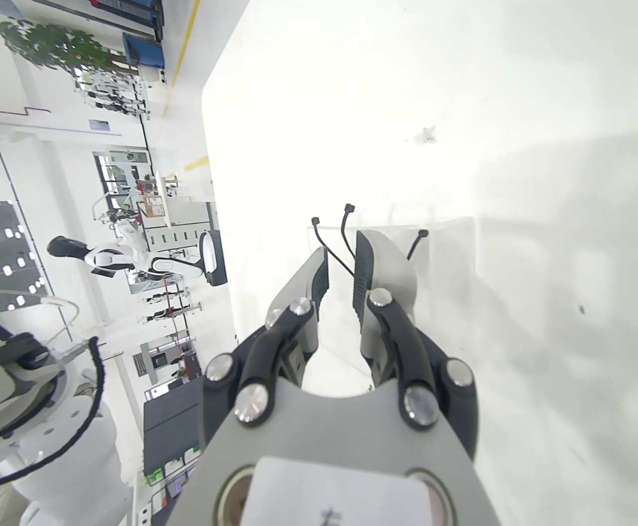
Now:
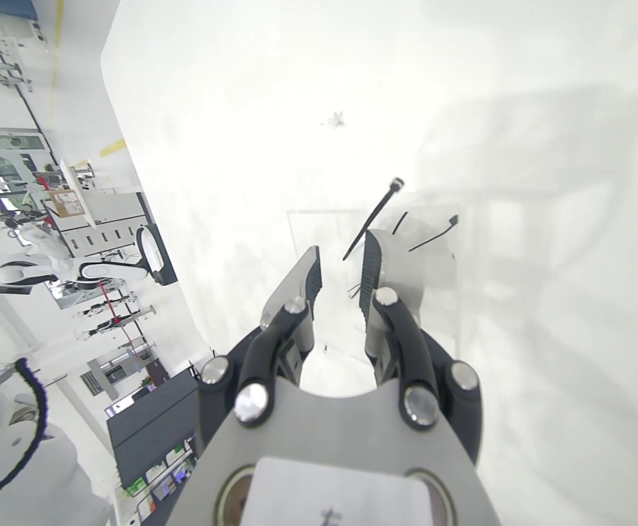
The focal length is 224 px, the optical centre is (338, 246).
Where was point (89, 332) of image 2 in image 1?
[147, 318]
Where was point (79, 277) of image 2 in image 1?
[150, 268]
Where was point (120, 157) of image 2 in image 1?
[200, 172]
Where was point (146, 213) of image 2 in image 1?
[210, 220]
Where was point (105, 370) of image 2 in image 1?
[152, 355]
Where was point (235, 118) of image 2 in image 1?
[310, 136]
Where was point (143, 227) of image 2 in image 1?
[206, 232]
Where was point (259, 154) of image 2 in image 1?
[329, 169]
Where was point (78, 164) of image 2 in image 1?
[167, 175]
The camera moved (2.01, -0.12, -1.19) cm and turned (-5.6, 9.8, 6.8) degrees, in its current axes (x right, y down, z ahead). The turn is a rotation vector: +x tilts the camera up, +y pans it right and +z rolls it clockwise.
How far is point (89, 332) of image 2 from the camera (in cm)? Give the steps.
In image 1: (147, 318)
Lens distortion: small
With the camera's turn undone = (147, 318) rotated by (5.6, -9.8, -6.8) degrees = (89, 333)
Shift in y = 333 − 332 = 1 px, too small to triangulate
Estimated depth ≈ 450.0 cm
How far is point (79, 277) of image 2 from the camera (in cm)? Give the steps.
In image 1: (150, 268)
Lens distortion: small
With the camera's turn undone = (150, 268) rotated by (5.6, -9.8, -6.8) degrees = (79, 276)
Shift in y = 276 − 277 = -1 px, too small to triangulate
Estimated depth ≈ 204.8 cm
